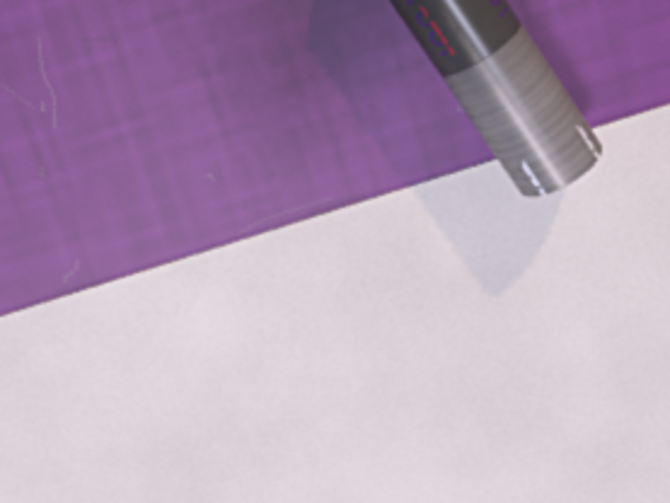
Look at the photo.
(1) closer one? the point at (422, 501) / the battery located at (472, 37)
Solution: battery located at (472, 37)
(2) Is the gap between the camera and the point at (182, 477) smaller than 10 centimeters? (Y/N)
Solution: N
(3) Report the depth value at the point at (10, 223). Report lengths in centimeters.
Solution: 21.1
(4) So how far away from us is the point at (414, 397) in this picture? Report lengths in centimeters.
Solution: 23.3
